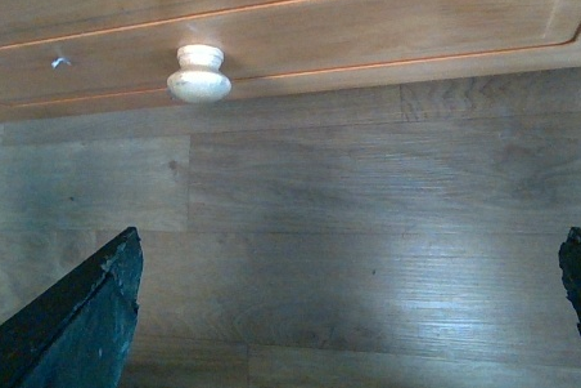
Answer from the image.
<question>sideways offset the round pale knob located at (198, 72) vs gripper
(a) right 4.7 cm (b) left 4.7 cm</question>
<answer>(b)</answer>
